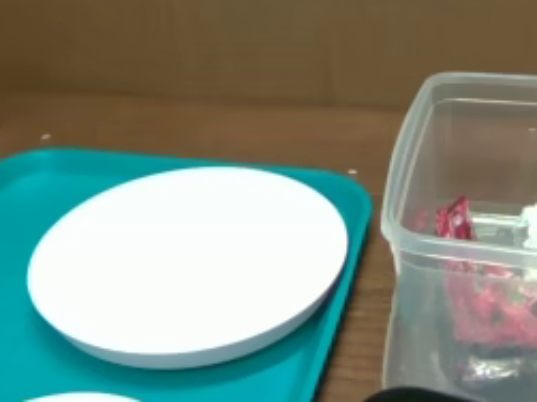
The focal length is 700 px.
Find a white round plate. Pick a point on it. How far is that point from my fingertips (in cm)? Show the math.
Where the fingertips would meet: pixel (306, 384), depth ≈ 9.5 cm
White round plate: pixel (189, 264), depth ≈ 41.9 cm
Ahead = object depth − fingertip depth = 41.9 − 9.5 = 32.4 cm
Right of the fingertips ≈ -7.1 cm
Down from the fingertips ≈ 4.6 cm
Straight-line distance = √(ahead² + right² + down²) = √(32.4² + (-7.1)² + 4.6²) = 33.5 cm
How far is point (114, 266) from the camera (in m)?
0.418
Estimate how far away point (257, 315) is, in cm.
36.9
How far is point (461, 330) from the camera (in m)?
0.283
